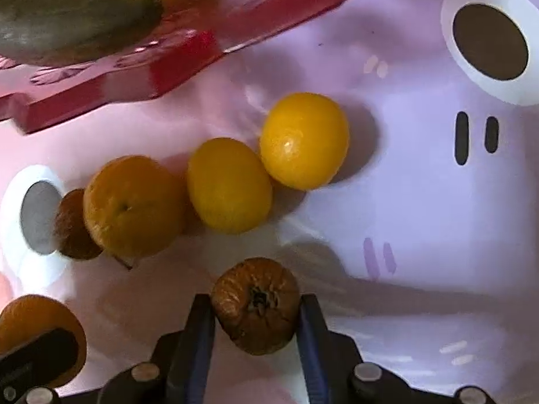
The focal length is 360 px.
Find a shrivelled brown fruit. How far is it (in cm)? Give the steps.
Pixel: (257, 305)
Edges: (231, 267), (288, 343)
Size in the image = sqrt((288 - 231)^2 + (343 - 267)^2) = 95 px
Physical size: about 3.1 cm
Distance from the camera = focal length * physical size / size in the image = 360 * 3.1 / 95 = 11.7 cm
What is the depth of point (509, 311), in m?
0.121
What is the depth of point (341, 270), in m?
0.138
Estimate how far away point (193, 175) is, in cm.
12.6
